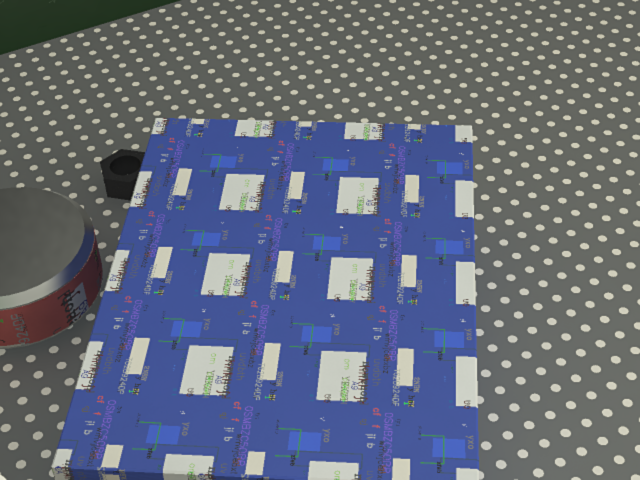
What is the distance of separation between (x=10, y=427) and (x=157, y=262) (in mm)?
102

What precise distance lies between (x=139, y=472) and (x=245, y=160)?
179 millimetres

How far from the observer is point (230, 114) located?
2.247 ft

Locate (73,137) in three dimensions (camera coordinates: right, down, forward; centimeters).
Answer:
(-14.2, -5.9, 67.4)

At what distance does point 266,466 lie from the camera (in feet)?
1.40

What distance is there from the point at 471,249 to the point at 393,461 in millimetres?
117

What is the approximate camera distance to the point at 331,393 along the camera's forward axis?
451mm

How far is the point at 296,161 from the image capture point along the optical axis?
553 mm

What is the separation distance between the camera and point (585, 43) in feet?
2.38

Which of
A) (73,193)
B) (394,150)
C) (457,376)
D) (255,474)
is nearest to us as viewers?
(255,474)

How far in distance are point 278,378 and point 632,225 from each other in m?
0.24

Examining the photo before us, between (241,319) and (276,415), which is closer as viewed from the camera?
(276,415)

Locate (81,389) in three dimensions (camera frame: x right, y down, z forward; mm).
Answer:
(-93, 58, 456)

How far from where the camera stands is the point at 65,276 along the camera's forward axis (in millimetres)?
545

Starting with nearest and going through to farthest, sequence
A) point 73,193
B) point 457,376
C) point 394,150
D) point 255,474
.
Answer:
point 255,474 → point 457,376 → point 394,150 → point 73,193

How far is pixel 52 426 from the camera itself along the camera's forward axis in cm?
52.3

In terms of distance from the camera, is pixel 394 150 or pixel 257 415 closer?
pixel 257 415

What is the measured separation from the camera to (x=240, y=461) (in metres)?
0.43

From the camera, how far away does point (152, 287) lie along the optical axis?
495 mm

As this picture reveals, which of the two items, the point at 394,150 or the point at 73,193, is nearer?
the point at 394,150

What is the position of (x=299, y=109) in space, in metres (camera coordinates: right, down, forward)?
(-0.012, -0.077, 0.686)

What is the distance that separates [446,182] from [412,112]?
5.91 inches

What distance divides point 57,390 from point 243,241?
0.372 feet
